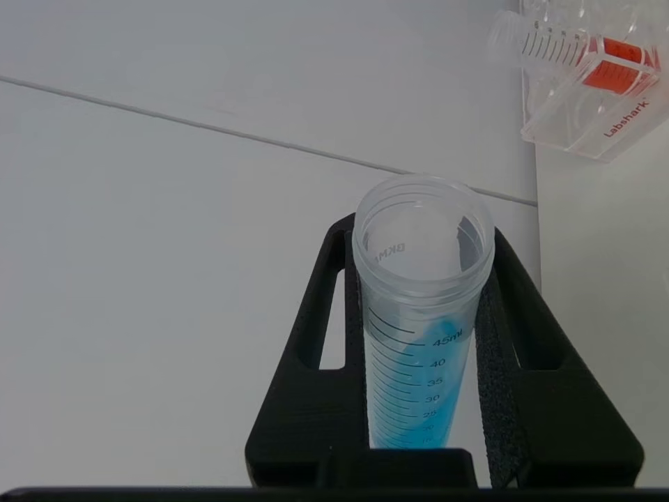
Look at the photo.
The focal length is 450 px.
**Question:** Verify: point (329, 104) has smaller depth from the camera than point (166, 461).
**Answer:** Nope.

**Question:** Could you tell me how far apart point (620, 187) and point (166, 461) really are?
**Answer:** 14.7 in.

**Question:** Tell me the distance between the camera and point (311, 43).
**Answer:** 16.8 in.

**Question:** What's the z-distance of point (439, 63) from the camera?
**Answer:** 17.7 in.

